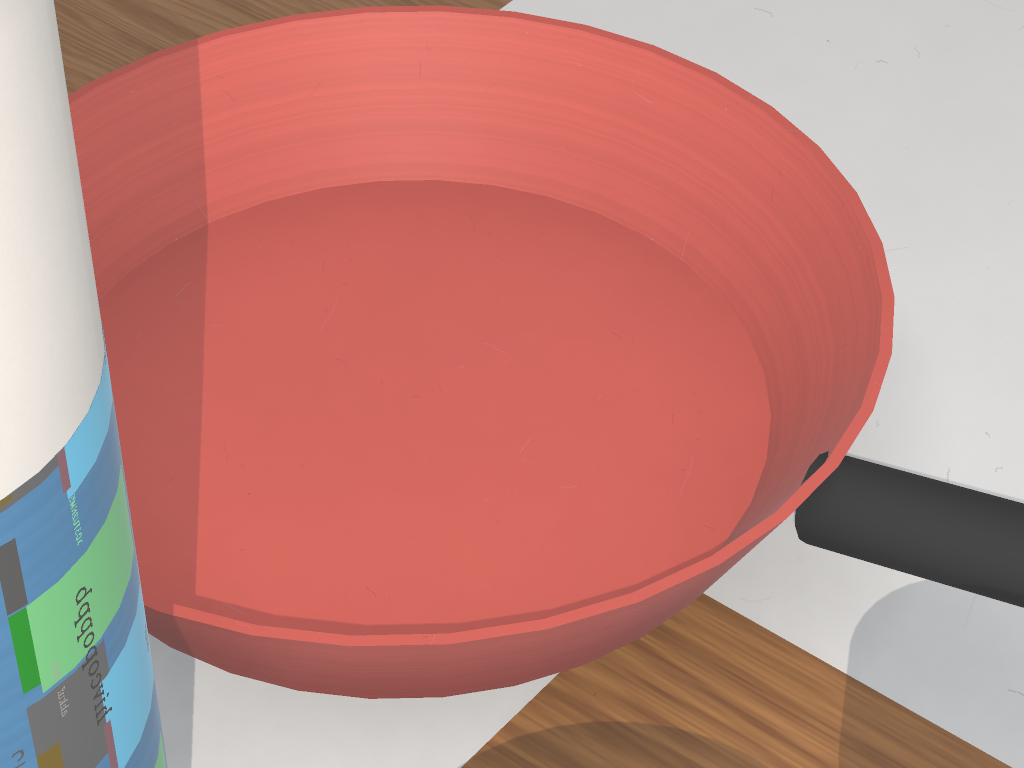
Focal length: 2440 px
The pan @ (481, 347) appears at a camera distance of 641 mm.
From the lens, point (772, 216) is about 644 mm away.
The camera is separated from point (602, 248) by 671 mm.
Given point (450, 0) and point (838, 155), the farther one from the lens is point (450, 0).
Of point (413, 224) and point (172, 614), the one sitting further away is point (413, 224).
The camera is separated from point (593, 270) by 664 mm.
